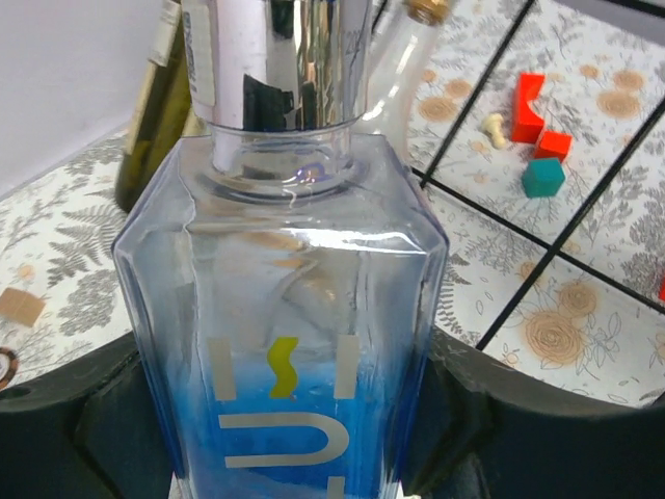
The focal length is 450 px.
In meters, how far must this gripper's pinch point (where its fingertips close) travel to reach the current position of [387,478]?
0.06

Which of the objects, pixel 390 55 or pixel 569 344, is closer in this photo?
pixel 390 55

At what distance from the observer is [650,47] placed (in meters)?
0.53

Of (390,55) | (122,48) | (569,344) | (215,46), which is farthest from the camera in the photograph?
(122,48)

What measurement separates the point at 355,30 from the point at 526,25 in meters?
0.58

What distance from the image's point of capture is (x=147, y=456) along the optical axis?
0.279ft

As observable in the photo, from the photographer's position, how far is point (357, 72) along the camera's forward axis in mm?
81

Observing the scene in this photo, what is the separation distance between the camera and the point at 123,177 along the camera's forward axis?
37.7 cm

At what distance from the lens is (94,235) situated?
428 mm

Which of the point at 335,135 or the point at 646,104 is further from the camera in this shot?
the point at 646,104

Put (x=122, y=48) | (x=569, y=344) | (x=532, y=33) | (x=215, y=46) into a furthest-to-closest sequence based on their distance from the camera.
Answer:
(x=532, y=33), (x=122, y=48), (x=569, y=344), (x=215, y=46)

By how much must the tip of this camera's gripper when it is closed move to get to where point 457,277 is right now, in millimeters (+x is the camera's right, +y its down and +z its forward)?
(118, 3, 239)

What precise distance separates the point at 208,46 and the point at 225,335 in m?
0.05

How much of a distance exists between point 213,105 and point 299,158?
0.02m

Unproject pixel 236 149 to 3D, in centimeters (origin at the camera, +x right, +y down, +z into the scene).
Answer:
(-1.7, -1.8, 7.9)

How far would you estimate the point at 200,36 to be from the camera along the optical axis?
0.07 metres

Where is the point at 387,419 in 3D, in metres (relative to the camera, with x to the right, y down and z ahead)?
(0.011, 0.036, 0.095)

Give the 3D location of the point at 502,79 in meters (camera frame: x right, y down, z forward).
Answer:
(0.188, -0.189, 0.512)

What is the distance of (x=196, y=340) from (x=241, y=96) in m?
0.04

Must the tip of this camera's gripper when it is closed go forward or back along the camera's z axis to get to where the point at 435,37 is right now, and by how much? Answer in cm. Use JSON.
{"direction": "forward", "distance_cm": 10.8}

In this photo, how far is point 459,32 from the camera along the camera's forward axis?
1.836 feet

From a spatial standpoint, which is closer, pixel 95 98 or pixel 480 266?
pixel 480 266

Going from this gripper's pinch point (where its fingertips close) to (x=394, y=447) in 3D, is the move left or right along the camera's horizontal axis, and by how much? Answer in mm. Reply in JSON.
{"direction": "right", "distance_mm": 27}

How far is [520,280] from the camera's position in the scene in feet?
1.26

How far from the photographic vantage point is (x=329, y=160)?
0.08 metres

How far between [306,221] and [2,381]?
1.327 ft

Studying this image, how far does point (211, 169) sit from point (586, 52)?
579 mm
